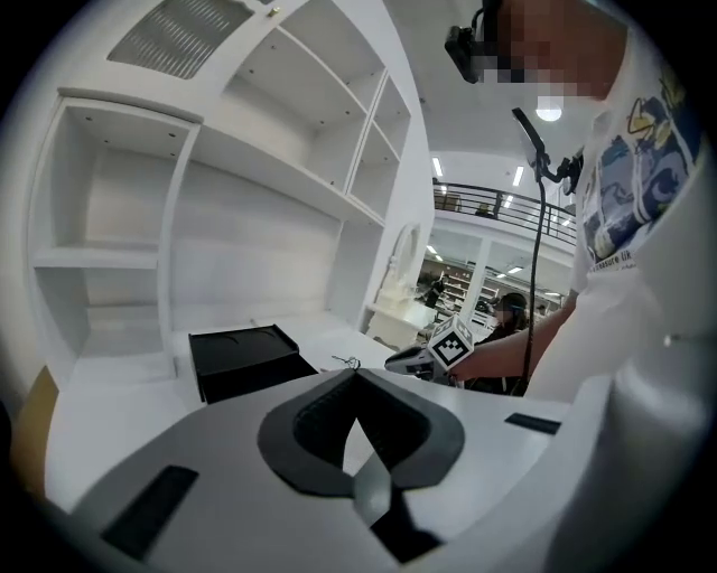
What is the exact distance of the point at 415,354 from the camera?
0.359 metres

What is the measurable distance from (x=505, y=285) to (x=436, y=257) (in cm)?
216.2

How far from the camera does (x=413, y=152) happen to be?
1.160 meters

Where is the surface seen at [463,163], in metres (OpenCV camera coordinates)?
(2.781, -3.234, 3.388)

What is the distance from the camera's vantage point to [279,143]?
442 millimetres

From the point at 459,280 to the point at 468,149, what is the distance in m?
3.509

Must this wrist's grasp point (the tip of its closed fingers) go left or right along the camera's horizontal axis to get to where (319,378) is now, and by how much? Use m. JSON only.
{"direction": "left", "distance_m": 0.029}

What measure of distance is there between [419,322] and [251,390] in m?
1.213

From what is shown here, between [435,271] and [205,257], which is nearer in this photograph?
[205,257]

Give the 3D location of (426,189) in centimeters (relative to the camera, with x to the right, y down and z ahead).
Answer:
(76.9, -108.3, 163.4)

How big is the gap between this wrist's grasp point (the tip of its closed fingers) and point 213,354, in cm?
37.3

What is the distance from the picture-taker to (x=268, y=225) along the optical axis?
1.778 feet

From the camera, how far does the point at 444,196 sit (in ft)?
12.021

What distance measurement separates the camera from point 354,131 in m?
0.437

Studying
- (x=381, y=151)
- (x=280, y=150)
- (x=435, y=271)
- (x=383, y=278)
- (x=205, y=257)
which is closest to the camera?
(x=205, y=257)

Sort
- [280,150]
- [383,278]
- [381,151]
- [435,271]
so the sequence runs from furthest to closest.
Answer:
[435,271] → [383,278] → [381,151] → [280,150]

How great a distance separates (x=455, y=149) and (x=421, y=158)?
359.4cm

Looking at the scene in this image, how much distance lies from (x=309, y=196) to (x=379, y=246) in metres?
0.360

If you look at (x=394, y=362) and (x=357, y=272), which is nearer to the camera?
(x=394, y=362)

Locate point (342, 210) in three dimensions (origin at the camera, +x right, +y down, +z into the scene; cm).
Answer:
(-5.5, -30.1, 62.5)

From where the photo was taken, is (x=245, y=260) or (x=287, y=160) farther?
(x=245, y=260)

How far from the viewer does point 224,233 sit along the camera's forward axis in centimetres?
43.5

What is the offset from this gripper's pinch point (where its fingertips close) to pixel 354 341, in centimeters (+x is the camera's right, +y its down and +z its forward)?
(-1.6, 17.5, 57.9)

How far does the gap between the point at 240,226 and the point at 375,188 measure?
585mm

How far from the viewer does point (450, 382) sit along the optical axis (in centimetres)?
30.7

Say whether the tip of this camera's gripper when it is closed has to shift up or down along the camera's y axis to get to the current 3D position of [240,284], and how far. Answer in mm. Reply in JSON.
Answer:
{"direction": "up", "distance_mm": 64}

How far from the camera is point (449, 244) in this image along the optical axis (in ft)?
13.000
